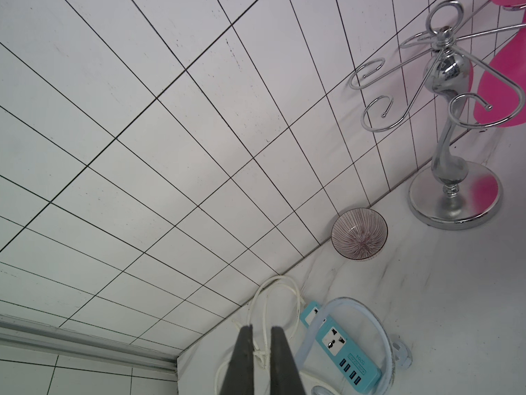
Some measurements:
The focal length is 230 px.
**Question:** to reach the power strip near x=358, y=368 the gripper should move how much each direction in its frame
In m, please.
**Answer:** Right by 0.163 m, down by 0.305 m, forward by 0.166 m

